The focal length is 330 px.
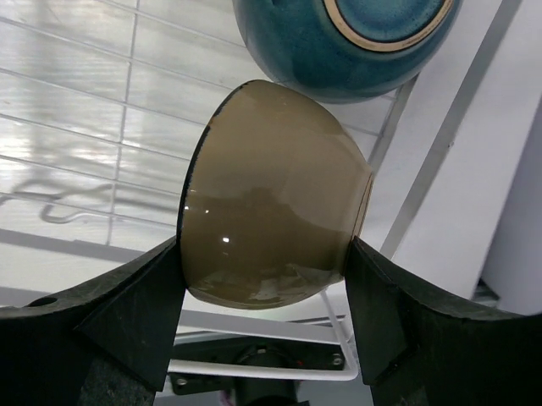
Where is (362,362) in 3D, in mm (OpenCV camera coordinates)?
(30, 57, 117)

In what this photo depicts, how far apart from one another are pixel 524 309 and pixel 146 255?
421 millimetres

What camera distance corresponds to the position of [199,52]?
0.234 meters

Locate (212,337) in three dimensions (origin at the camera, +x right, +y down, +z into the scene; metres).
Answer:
(-0.070, 0.145, 0.355)

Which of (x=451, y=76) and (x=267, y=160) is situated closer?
(x=267, y=160)

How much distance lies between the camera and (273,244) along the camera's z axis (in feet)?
0.396

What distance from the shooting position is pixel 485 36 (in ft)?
0.853

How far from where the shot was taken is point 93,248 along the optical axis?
0.763 ft

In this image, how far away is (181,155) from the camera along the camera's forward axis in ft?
0.864

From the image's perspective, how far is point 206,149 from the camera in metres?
0.120

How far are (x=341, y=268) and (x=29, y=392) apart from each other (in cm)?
10.5

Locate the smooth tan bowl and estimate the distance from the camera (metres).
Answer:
(271,194), 0.120 metres

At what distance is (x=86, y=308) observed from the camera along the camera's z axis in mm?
70

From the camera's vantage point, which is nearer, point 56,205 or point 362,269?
point 362,269

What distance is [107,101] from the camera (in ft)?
0.783

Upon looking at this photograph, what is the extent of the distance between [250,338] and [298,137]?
0.961 ft

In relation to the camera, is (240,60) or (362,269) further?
(240,60)

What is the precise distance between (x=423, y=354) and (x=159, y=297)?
0.266 ft
